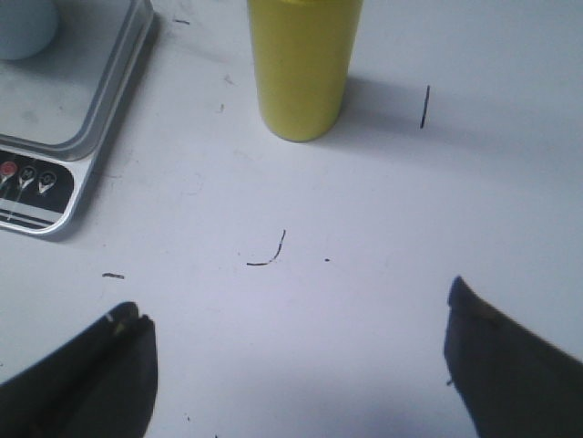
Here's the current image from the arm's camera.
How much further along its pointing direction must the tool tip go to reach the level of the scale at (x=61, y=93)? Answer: Around 8.7 in to go.
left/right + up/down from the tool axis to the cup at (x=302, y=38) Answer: Correction is 0.1 in right and 2.8 in up.
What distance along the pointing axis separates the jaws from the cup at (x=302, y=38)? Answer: Around 5.5 in to go.
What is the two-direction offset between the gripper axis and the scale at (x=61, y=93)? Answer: Go 6.3 in left and 1.4 in up.
